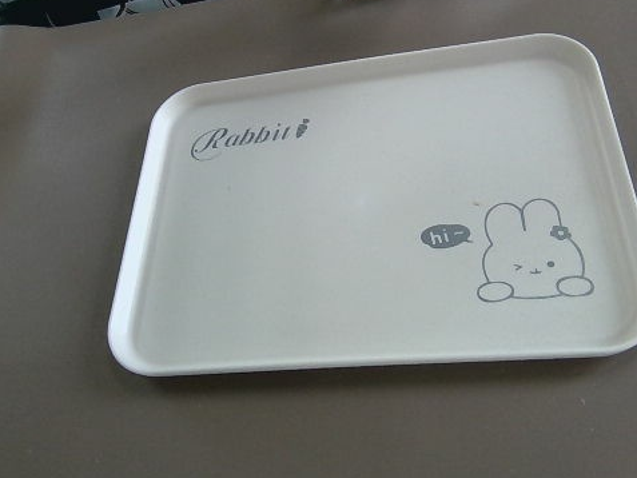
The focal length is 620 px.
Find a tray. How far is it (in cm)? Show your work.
Location: (422, 206)
Opposite edges: (132, 214), (633, 192)
Size in the image = √((633 - 132)² + (214 - 192)²) = 501 px
Physical size ≈ 30.9 cm
Depth = focal length · physical size / size in the image = 620 · 30.9 / 501 = 38.2 cm
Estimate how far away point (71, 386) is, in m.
0.37
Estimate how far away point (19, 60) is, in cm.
54.8
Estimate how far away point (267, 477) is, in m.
0.32
